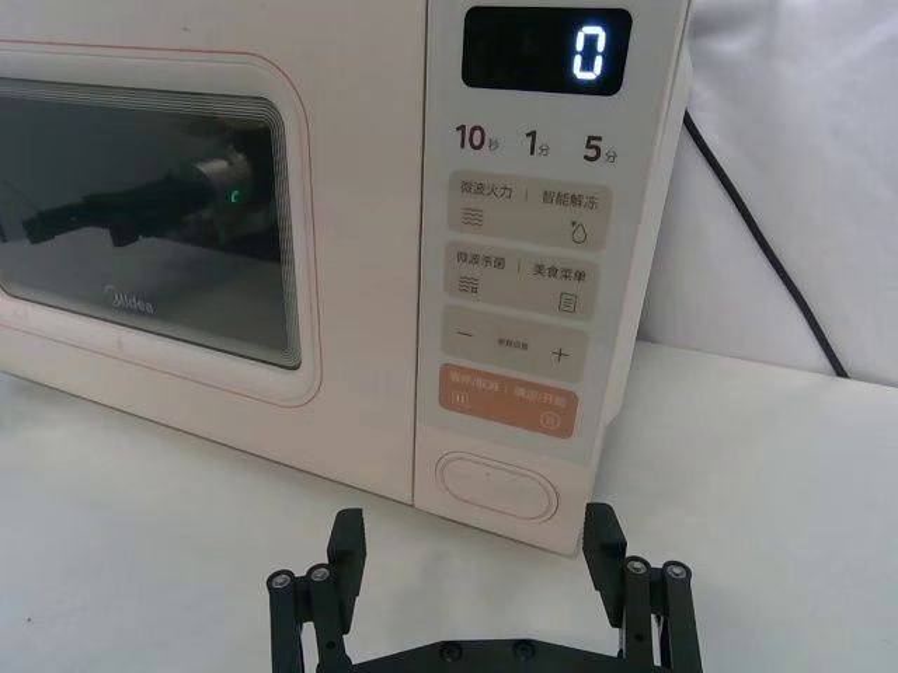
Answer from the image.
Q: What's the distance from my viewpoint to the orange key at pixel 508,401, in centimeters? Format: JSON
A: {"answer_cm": 22.8}
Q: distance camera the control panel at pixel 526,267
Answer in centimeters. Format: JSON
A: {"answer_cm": 20.3}
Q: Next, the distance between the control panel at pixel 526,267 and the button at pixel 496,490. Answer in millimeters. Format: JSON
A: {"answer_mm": 106}
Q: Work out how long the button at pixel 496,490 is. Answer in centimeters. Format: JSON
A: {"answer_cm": 5.6}
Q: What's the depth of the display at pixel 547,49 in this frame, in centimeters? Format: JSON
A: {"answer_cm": 17.2}
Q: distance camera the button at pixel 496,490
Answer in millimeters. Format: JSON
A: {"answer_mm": 251}
